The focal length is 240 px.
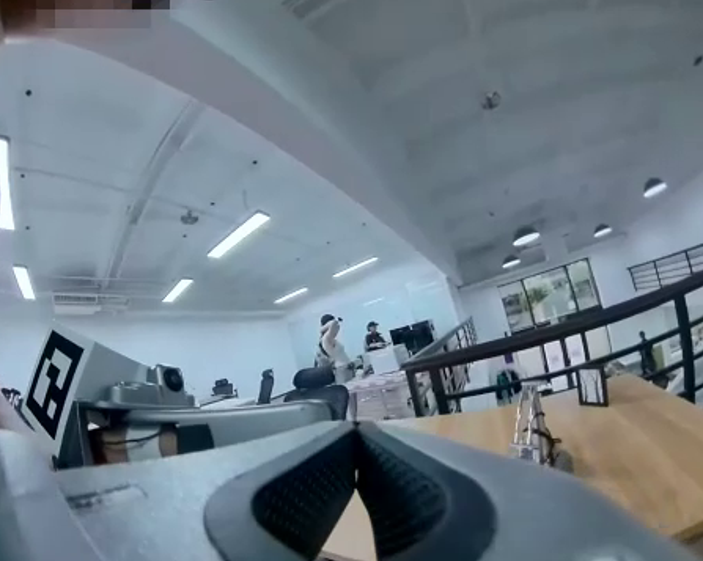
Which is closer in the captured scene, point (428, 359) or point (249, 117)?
point (249, 117)

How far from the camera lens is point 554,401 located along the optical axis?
0.686 meters

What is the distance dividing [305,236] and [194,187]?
2496mm

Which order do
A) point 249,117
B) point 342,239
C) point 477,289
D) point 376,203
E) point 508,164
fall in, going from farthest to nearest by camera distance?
point 477,289 → point 342,239 → point 508,164 → point 376,203 → point 249,117

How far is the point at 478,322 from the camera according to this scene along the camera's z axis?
634.1 centimetres

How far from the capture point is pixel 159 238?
3.538 m

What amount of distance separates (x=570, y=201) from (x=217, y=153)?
788.1cm

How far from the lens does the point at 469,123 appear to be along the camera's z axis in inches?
112.04

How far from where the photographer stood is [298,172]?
10.637 feet

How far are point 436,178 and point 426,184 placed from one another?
0.210 meters

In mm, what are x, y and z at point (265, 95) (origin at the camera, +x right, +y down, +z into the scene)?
(-343, -741, 797)

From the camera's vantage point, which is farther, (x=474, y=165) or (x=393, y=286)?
(x=393, y=286)

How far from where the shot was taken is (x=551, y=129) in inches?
112.77

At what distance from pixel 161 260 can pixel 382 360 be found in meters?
4.734

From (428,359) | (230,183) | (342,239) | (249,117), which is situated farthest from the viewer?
(342,239)

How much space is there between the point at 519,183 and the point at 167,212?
6534 mm

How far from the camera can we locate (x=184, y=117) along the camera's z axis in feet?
5.668

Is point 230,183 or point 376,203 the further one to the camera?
point 230,183

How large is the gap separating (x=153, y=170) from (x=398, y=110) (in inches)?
112.62

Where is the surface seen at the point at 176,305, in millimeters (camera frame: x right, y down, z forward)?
(-4438, 564, 5253)

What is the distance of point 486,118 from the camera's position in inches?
108.66

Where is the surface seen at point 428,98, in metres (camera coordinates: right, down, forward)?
(0.895, -2.205, 2.417)

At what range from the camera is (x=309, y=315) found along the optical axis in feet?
22.888
